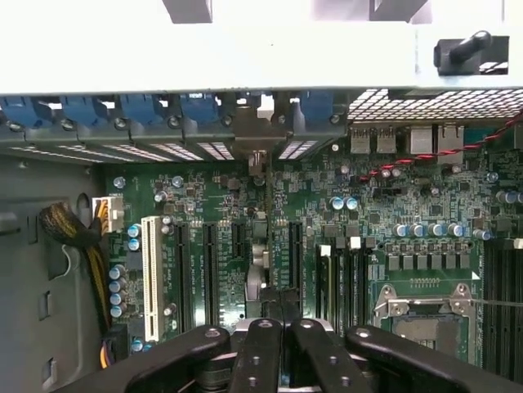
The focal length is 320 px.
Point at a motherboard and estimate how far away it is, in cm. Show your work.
Position in the image: (380, 247)
Edge pixels: (109, 237), (486, 251)
Apparent span = √((486 - 109)² + (251 - 237)²) = 377 px
Physical span ≈ 27.7 cm
Depth = focal length × physical span / apparent span = 320 × 27.7 / 377 = 23.5 cm
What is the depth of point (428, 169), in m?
0.233
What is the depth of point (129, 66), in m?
0.081
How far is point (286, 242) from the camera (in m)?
0.233
